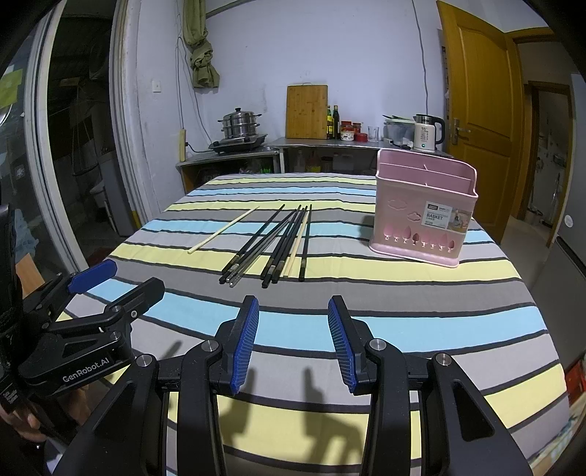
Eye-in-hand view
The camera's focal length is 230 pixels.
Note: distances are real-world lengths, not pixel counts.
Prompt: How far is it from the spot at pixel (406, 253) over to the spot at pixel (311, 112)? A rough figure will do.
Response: about 1.54 m

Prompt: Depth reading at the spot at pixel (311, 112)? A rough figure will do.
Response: about 1.46 m

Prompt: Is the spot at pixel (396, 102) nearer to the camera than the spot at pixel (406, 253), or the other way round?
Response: the spot at pixel (406, 253)

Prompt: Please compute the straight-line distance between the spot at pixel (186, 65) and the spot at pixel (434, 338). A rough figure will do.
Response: about 2.02 m

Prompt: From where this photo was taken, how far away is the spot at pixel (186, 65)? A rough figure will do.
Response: about 1.18 m

